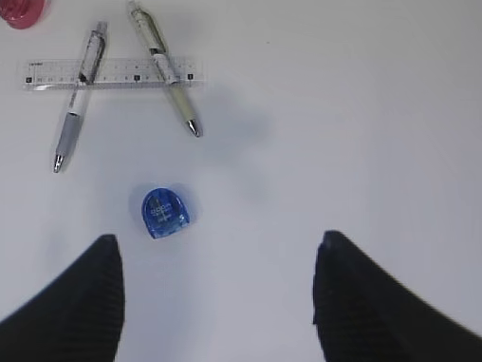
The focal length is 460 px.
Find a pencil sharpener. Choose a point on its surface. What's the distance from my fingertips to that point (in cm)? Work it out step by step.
Where the fingertips would meet: pixel (215, 246), depth ~ 12.1 cm
Pencil sharpener: pixel (164, 211), depth ~ 39.9 cm
Forward = object depth - fingertip depth = 39.9 - 12.1 = 27.8 cm
Right of the fingertips ~ -4.6 cm
Down from the fingertips ~ 2.9 cm
Straight-line distance = sqrt(forward**2 + right**2 + down**2) = sqrt(27.8**2 + (-4.6)**2 + 2.9**2) = 28.3 cm
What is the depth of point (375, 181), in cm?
41.6
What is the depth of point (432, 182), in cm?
41.5
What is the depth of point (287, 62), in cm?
44.1
